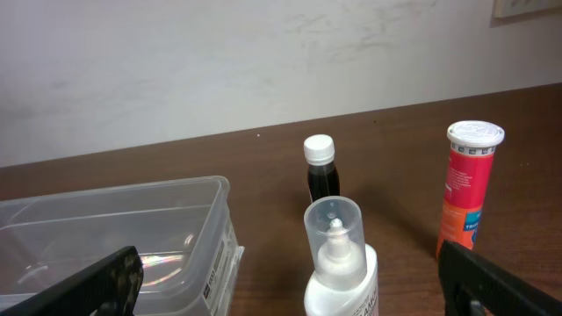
**If a printer prints this photo starting from its bottom edge, which of the white bottle at (342, 290) or the white cap at (319, 143) gets printed first?**
the white bottle

**If you slide a card upward over the picture from the bottom, which of the white cap at (319, 143) or the white bottle at (342, 290) disappears sooner?**
the white bottle

